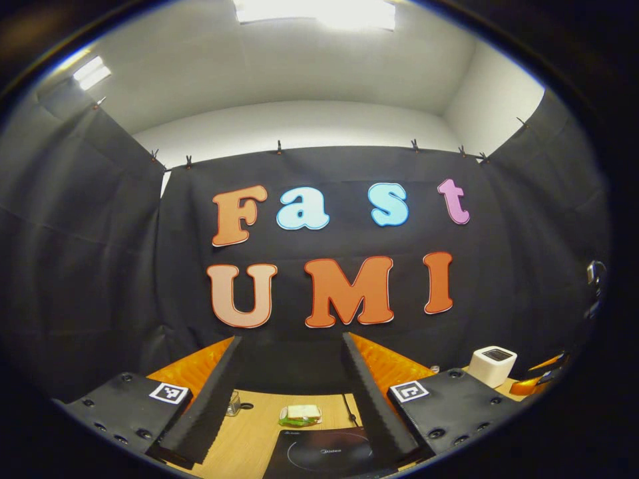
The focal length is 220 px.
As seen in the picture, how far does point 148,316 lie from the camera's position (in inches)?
22.37

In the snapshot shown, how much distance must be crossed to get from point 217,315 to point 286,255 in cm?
40.8

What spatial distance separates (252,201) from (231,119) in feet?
6.629

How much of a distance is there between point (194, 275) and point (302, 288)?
18.71 inches

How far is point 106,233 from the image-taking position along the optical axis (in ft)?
1.446

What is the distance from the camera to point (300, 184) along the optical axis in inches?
37.44

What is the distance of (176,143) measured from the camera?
190.4cm

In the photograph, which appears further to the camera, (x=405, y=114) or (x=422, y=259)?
(x=405, y=114)

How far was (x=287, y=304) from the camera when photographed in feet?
2.513

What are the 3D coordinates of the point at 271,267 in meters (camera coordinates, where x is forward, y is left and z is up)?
(0.808, 0.188, -0.127)

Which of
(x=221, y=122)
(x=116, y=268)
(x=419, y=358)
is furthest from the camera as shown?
(x=221, y=122)

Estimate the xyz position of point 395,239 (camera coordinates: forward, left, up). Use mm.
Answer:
(852, -323, -1)

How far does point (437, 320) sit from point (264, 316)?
28.56 inches

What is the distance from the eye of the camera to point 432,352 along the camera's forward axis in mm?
690

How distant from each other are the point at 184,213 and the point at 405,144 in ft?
4.705

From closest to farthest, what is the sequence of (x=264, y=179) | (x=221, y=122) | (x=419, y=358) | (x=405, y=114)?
(x=419, y=358) < (x=264, y=179) < (x=221, y=122) < (x=405, y=114)

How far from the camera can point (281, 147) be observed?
3.739 ft

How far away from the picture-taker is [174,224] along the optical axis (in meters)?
0.822

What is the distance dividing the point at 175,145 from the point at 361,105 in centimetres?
250.0

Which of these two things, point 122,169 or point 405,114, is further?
point 405,114

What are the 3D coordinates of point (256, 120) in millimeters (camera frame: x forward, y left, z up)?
(2074, 690, 1626)

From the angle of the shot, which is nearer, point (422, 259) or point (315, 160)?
point (422, 259)

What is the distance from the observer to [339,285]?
2.580ft
